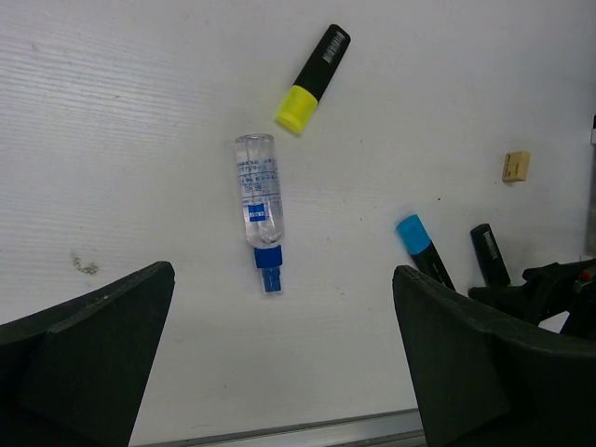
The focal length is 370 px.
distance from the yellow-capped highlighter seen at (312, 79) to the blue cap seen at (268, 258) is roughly 6 in
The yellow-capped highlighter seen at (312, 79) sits 12 in from the camera.
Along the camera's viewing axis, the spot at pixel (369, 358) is 14 in out.
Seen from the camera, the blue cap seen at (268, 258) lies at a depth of 12 in.
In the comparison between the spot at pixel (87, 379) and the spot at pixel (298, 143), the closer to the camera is the spot at pixel (87, 379).
